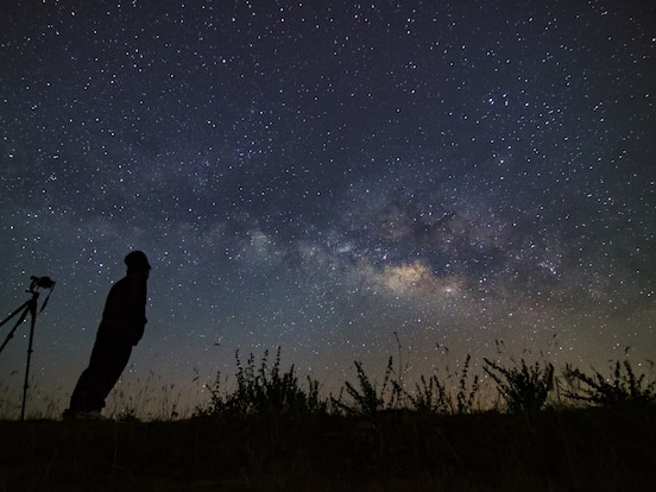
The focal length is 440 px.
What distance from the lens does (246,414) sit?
5345 mm

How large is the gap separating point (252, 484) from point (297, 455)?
669 millimetres

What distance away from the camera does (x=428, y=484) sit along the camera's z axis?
10.9 ft

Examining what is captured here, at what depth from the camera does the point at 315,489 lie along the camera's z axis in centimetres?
333

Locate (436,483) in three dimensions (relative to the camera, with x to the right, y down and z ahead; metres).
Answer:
(0.81, 1.78, 3.36)

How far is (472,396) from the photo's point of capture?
5272 mm

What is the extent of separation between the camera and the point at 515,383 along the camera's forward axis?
583 cm

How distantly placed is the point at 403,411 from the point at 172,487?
8.14 feet

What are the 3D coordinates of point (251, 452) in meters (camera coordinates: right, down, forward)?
(-0.66, 1.77, 3.79)

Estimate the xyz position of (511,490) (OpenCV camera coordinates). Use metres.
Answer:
(1.26, 1.68, 3.10)

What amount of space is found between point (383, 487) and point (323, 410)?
206cm

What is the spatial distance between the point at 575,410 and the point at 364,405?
2.20m

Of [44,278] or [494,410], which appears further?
[44,278]

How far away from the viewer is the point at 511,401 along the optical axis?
563 cm

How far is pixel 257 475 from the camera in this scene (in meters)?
3.51

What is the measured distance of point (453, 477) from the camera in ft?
11.2

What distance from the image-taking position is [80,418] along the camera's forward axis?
5.63 m

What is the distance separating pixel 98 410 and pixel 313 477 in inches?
158

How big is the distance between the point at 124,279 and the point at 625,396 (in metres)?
7.05
